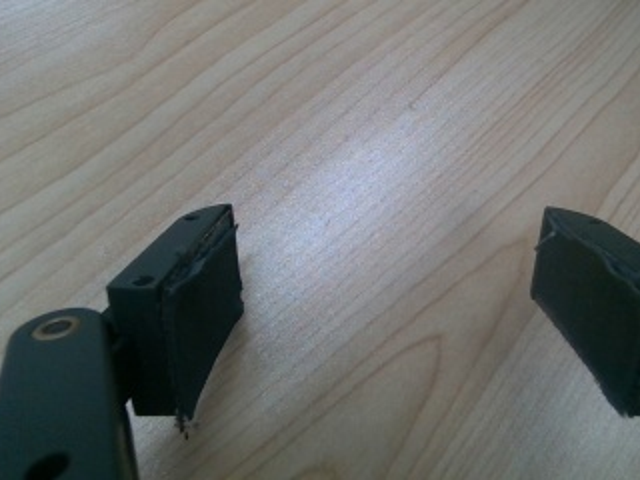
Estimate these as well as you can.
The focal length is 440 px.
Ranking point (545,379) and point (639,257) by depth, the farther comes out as point (545,379).
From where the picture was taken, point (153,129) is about 12.9 cm away.
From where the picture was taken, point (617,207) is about 12.9 cm away.
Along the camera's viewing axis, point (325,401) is 10.3 cm out.
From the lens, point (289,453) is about 9.9 cm away.
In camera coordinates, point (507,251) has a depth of 12.1 cm.
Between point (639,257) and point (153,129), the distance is 12.3 cm.
